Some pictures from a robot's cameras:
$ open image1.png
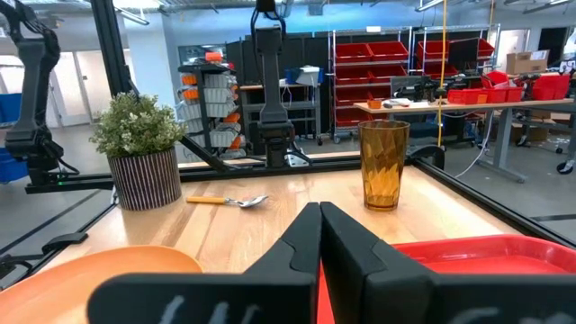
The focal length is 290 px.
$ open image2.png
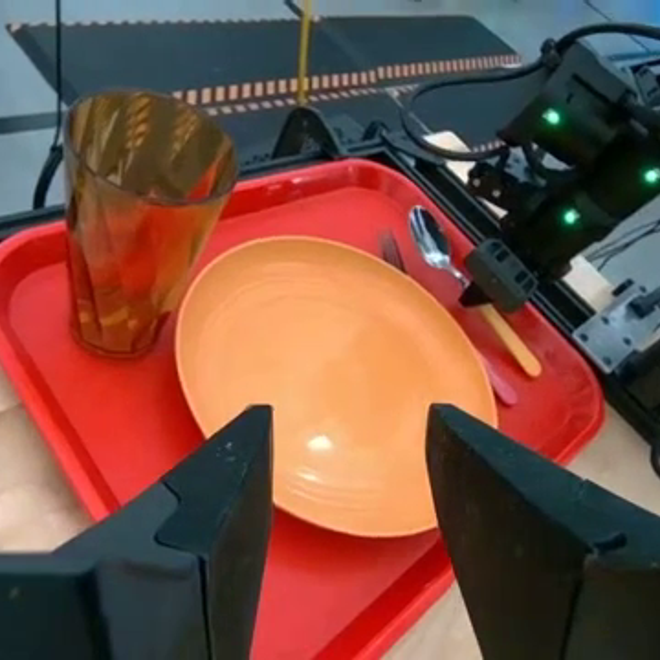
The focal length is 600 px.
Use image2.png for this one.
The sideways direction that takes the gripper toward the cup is left.
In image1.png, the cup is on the right.
